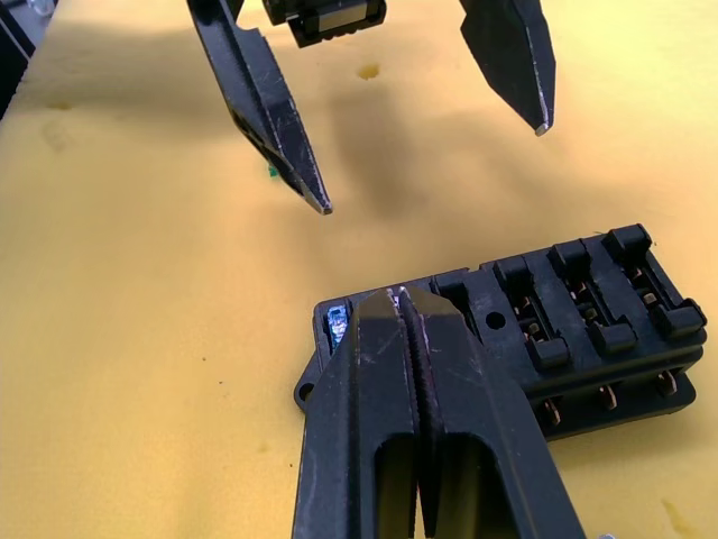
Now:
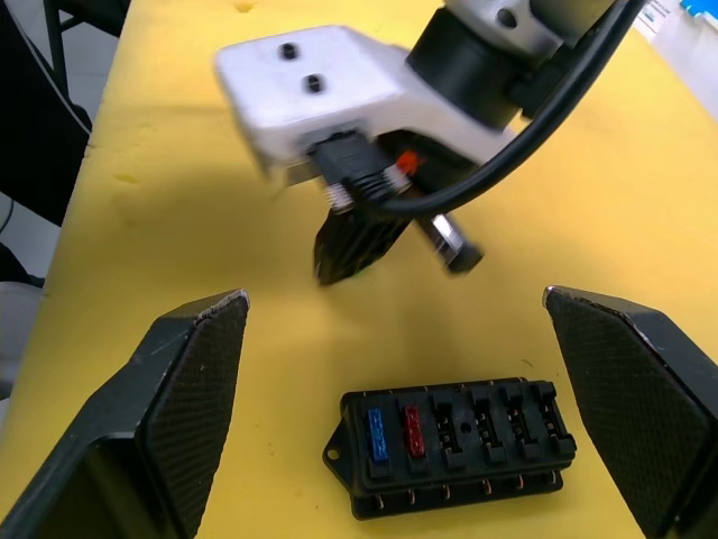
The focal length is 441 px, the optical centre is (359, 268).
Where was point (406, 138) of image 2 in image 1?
out of view
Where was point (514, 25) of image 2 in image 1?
out of view
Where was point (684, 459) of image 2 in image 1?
on the gripper
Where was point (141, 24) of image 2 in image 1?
out of view
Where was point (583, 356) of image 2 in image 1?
on the gripper
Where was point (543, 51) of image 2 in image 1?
out of view
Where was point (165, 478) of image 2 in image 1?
on the gripper
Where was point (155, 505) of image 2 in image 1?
on the gripper
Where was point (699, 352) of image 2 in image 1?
on the gripper
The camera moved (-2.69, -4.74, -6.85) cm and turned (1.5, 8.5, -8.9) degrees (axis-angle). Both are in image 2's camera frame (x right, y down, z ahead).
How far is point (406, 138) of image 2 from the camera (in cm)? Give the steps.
Match in image 1: out of view, so can't triangulate
Depth by eye ≈ 16.4 cm
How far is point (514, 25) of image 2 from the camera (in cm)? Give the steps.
Match in image 1: out of view, so can't triangulate
Depth by eye ≈ 14.4 cm
